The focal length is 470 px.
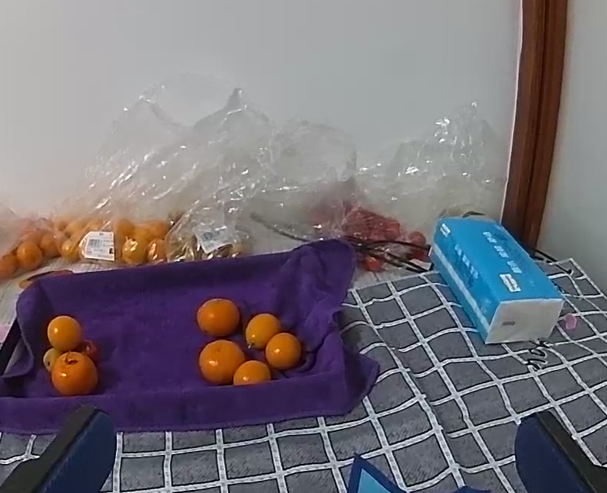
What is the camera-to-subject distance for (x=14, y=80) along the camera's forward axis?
0.563 meters

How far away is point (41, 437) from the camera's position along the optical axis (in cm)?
33.9

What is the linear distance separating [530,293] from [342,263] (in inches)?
8.62

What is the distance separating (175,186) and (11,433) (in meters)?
0.374

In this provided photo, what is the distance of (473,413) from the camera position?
358 millimetres

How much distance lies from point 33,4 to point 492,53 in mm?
684

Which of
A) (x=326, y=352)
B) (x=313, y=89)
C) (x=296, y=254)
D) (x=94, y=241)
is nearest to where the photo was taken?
(x=326, y=352)

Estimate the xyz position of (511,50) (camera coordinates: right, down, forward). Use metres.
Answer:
(0.323, -0.314, 0.645)

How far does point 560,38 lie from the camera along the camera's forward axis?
58.1cm

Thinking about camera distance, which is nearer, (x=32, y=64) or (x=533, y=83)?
(x=32, y=64)

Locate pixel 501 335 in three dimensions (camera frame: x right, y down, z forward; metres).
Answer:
(0.196, 0.086, 0.430)

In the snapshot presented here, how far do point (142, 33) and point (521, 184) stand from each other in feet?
2.044

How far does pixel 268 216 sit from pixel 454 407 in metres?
0.317

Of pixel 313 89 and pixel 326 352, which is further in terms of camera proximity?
pixel 313 89

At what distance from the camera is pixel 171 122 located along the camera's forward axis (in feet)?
1.823

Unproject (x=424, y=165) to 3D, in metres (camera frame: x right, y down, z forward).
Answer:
(0.166, -0.113, 0.628)

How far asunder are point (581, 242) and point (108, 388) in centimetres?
65.0

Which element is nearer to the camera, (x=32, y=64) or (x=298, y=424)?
(x=298, y=424)

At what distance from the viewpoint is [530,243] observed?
73.6 cm

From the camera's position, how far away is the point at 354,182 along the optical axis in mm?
661

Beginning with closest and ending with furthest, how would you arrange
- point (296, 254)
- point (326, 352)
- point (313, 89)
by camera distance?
point (326, 352) < point (296, 254) < point (313, 89)

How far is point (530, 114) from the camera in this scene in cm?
65.9

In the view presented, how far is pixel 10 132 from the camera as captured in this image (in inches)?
23.45
